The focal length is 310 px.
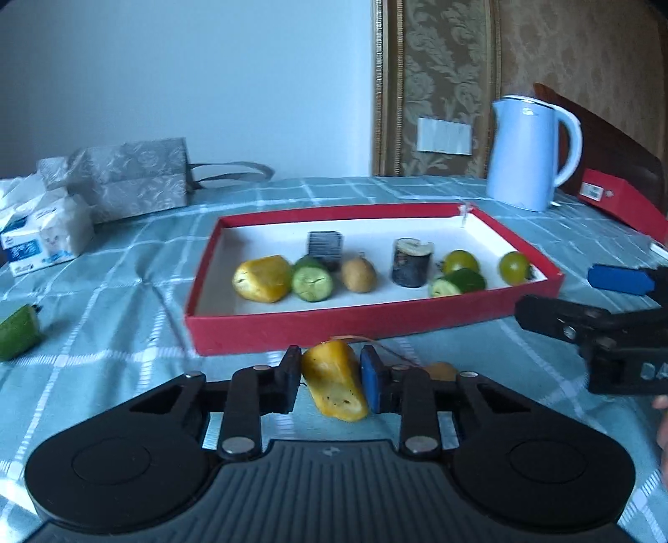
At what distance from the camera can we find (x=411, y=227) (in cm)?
37.8

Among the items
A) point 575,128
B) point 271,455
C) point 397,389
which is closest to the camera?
point 271,455

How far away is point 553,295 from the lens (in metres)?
0.23

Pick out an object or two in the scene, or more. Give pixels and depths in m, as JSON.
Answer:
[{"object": "small brown fruit", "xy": [358, 275], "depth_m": 0.248}, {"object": "checked counter", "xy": [125, 293], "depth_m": 0.252}, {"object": "cucumber slice", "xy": [313, 283], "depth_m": 0.238}, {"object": "red tray", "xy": [334, 330], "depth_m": 0.198}]

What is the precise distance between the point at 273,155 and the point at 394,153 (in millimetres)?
302

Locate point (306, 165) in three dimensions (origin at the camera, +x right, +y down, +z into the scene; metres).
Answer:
(-0.063, -0.285, 0.751)

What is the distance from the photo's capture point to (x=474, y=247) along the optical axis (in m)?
0.35

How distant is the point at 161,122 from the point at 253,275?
0.63 m

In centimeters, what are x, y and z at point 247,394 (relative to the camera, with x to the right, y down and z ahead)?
(-2.3, 3.3, 8.1)

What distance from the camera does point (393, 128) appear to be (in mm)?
698

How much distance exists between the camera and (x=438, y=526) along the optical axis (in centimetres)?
3.7

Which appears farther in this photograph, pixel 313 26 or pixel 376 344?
pixel 313 26

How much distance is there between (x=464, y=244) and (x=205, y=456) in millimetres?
361

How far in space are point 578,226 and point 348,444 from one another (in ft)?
2.15

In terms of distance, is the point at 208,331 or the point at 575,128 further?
the point at 575,128

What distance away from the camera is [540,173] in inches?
19.81

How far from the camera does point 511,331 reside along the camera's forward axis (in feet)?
0.72

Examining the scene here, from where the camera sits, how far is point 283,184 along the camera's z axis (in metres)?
0.59
